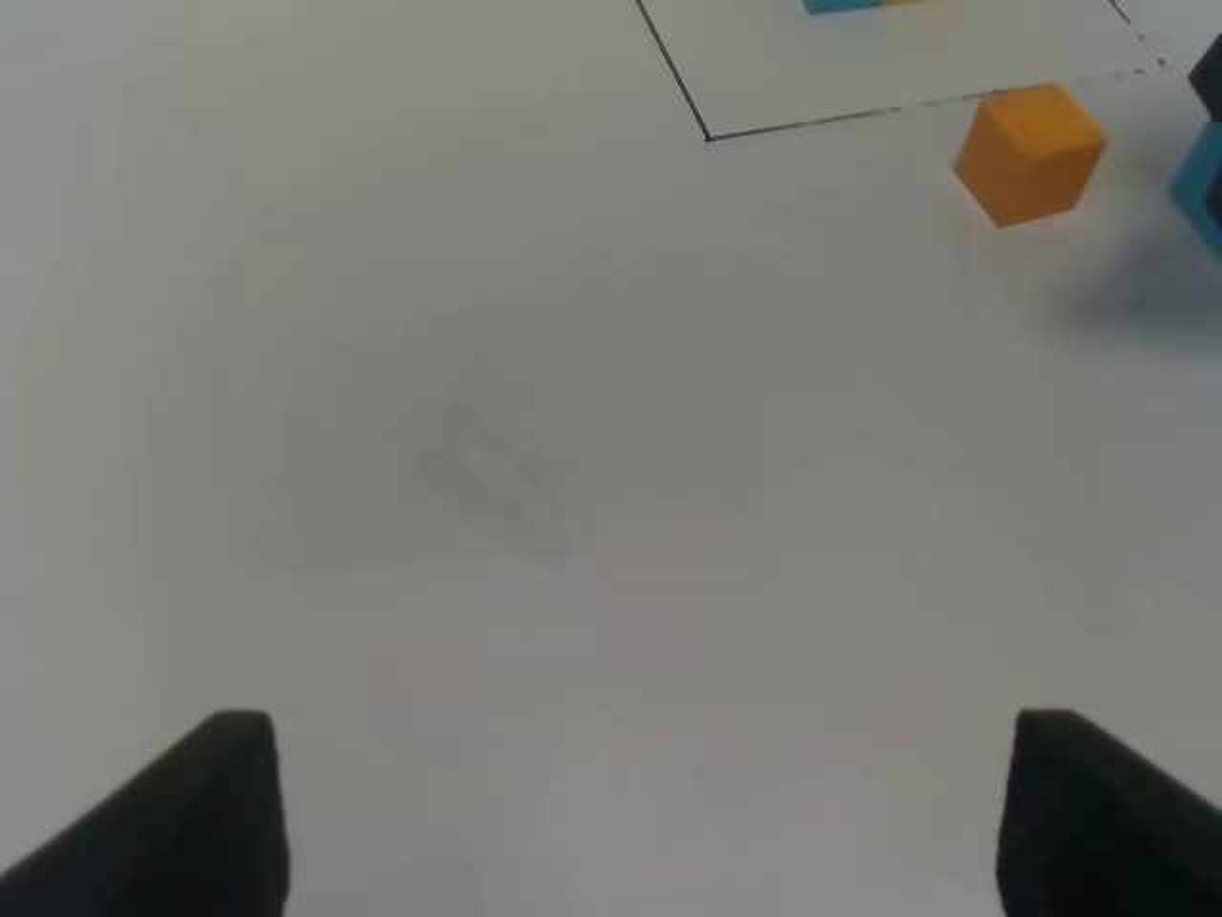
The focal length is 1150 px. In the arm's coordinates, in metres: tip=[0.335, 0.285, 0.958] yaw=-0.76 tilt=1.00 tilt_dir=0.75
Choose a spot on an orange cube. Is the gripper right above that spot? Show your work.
Orange cube: at (1032, 155)
Spot straight below the gripper: below the image
Error right in the image ≈ 0.183 m
Error up in the image ≈ 0.320 m
Image right, in the arm's axes = (cos(yaw), sin(yaw)) = (cos(-0.76), sin(-0.76)) = (0.725, -0.689)
Image up, in the arm's axes = (-sin(yaw), cos(yaw)) = (0.689, 0.725)
Move = error right × image right + error up × image up = 0.183 × (0.725, -0.689) + 0.320 × (0.689, 0.725) = (0.353, 0.106) m
Goal = tip + move = (0.335, 0.285) + (0.353, 0.106) = (0.688, 0.391) m
Distance to move = √(0.353² + 0.106²) = 0.369 m
Lined up (within 0.02 m)? 0.369 ≥ 0.02, so no
